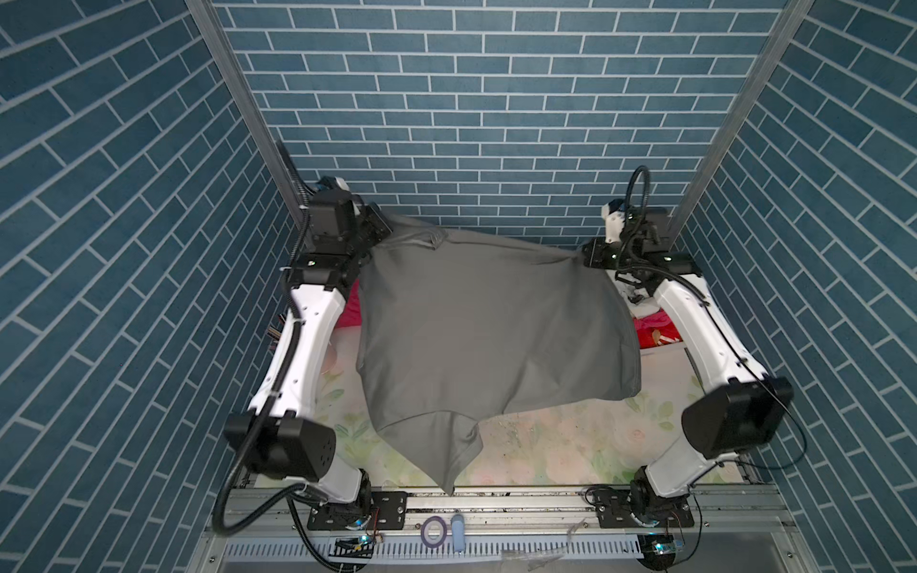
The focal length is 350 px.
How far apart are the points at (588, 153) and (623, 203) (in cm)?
33.5
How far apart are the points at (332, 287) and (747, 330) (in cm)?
94.5
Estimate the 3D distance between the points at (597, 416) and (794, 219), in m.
0.608
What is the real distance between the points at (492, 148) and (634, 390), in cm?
69.5
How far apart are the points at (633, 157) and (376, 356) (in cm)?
86.4
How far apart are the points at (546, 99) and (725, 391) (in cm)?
74.3
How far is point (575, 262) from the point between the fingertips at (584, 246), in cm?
4.7
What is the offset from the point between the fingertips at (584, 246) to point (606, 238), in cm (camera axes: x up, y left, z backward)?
0.1, -1.3, 10.5
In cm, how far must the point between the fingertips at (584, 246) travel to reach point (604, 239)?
10.6
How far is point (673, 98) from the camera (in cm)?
86.4
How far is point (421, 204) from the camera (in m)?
1.095
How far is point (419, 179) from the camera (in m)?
1.029
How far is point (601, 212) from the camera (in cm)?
76.1
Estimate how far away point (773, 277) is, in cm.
79.5
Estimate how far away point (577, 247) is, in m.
0.836
